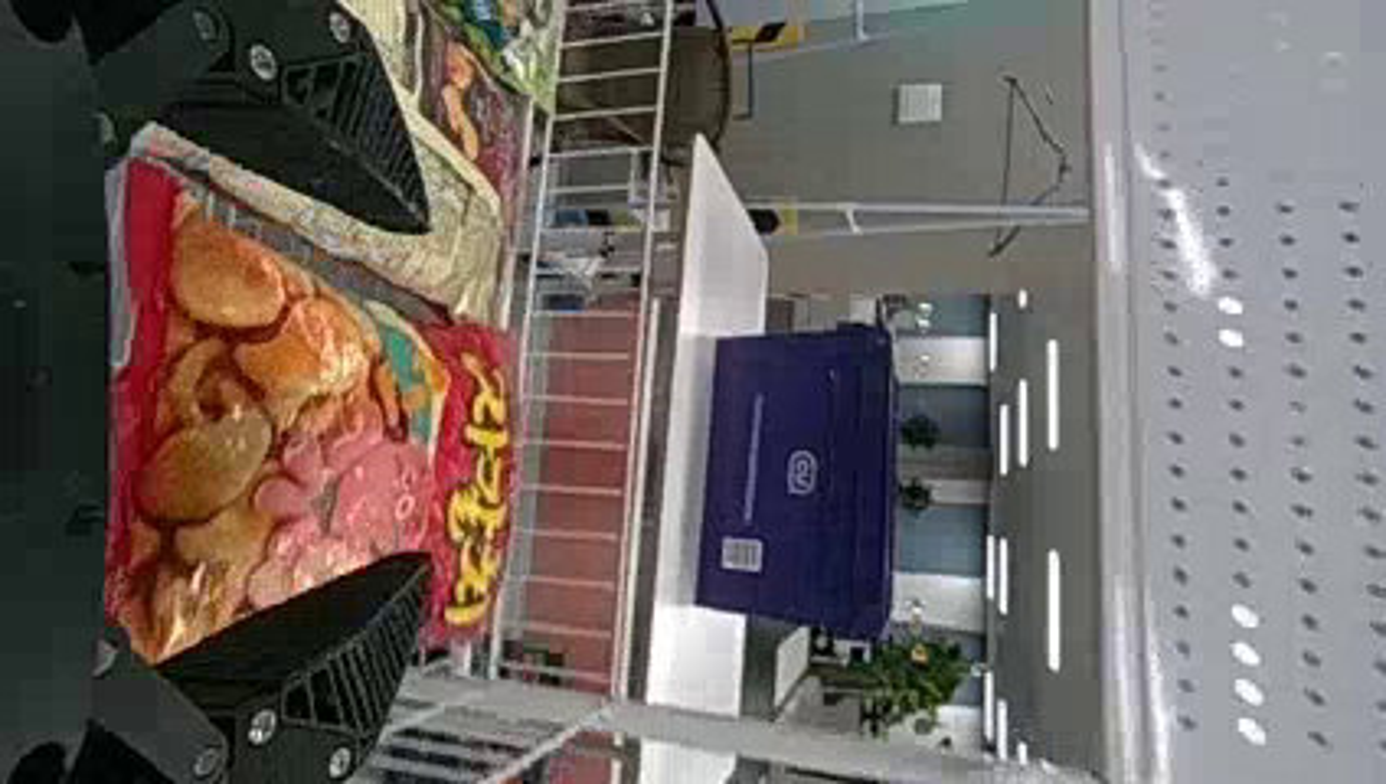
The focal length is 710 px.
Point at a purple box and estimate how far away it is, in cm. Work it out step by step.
Position in the image: (795, 553)
Edge pixels: (793, 617), (802, 333)
Size in pixels = √((802 - 793)² + (617 - 333)²) = 284 px
Actual size ≈ 49.1 cm
Depth = focal length · actual size / size in pixels = 710 · 49.1 / 284 = 122.8 cm
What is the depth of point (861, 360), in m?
1.225
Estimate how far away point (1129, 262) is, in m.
0.360
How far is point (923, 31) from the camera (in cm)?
220.1
